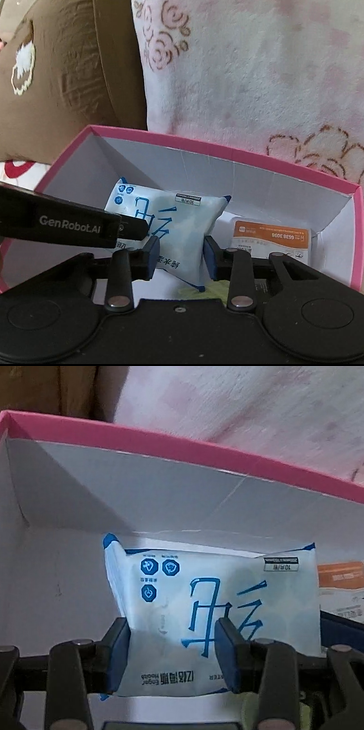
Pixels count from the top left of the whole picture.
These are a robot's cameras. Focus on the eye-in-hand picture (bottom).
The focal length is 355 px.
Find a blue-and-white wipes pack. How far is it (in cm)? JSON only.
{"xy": [215, 611], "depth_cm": 15.1}
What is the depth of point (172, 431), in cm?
17.4
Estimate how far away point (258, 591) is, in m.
0.160
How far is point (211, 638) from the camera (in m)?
0.148
